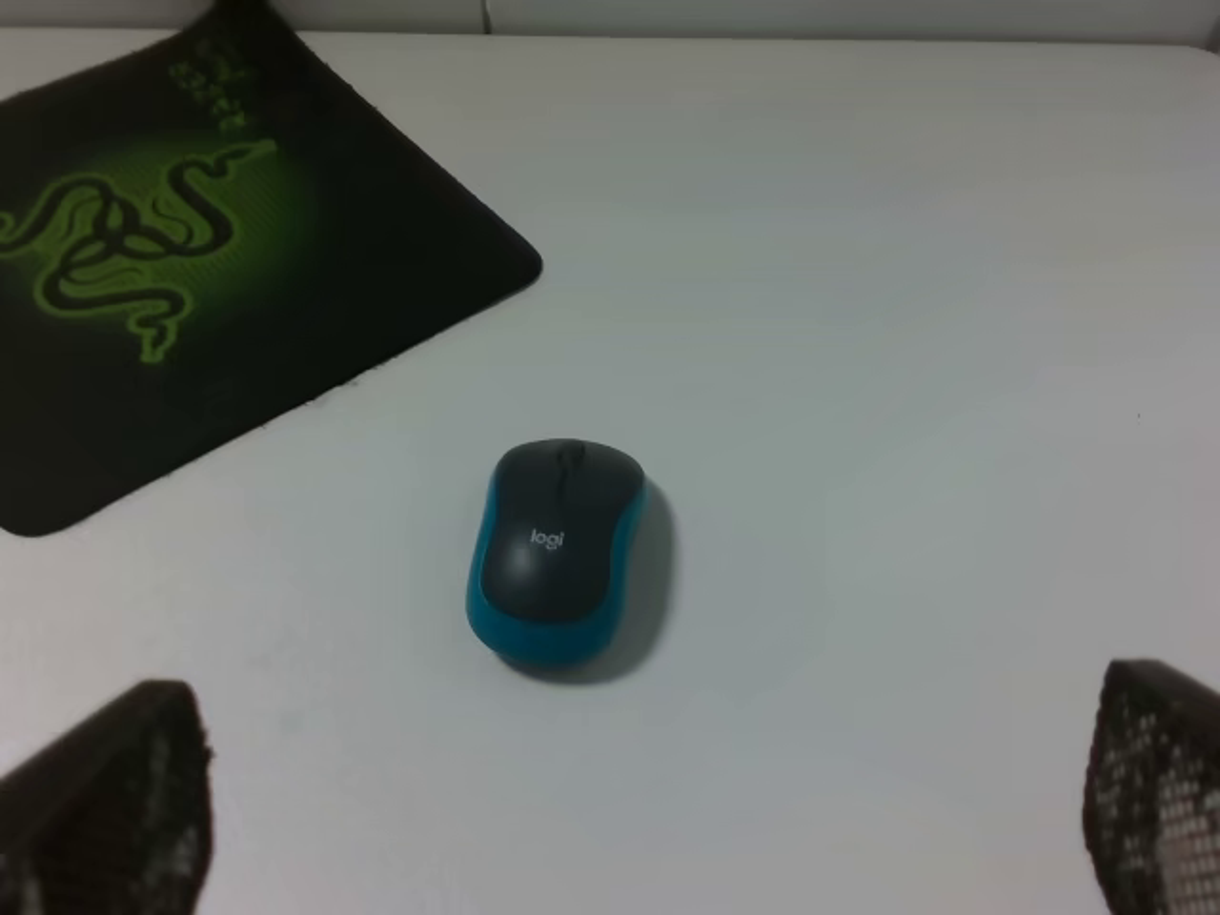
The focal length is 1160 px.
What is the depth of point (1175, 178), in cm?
58.2
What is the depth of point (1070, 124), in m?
0.608
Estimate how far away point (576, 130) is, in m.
0.599
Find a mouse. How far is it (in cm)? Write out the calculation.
Position in the image: (565, 496)
Edge pixels: (479, 537), (626, 568)
Apparent size = sqrt((626 - 479)^2 + (568 - 537)^2) = 150 px
Real size ≈ 5.1 cm
Distance = focal length * real size / apparent size = 1160 * 5.1 / 150 = 39.4 cm
